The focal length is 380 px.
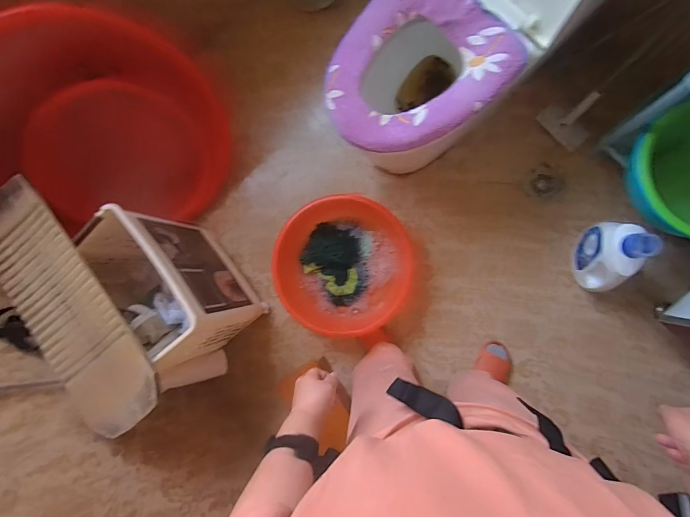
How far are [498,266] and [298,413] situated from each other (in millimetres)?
939

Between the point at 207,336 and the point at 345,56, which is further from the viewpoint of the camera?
the point at 207,336

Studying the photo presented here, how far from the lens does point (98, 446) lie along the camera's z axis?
0.85 m

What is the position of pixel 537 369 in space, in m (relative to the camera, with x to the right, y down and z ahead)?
(0.597, 0.347, 1.191)

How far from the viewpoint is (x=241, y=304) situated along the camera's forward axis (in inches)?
47.05

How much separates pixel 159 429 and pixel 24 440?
30.4 centimetres

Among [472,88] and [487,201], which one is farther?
[487,201]

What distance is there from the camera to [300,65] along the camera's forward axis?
4.388ft

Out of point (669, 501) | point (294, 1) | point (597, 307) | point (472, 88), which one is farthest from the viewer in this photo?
point (294, 1)

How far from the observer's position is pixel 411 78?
1.08 m

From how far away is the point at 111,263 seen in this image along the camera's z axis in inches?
47.06

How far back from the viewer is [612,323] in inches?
45.87

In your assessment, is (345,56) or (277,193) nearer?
(345,56)

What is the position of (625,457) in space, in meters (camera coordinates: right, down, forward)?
(0.846, 0.602, 1.153)

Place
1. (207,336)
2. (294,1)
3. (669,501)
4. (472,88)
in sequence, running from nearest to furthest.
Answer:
(669,501) < (472,88) < (207,336) < (294,1)

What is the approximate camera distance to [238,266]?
1361 millimetres

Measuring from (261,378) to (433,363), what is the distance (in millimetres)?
584

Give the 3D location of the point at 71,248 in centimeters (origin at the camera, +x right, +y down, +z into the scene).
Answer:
(-64.0, -2.3, 89.5)

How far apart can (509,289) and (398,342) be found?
0.39 metres

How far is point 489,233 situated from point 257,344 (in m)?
0.86

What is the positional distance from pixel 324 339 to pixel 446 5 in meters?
1.01

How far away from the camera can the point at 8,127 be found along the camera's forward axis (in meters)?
1.12

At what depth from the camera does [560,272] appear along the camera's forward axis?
1182 mm
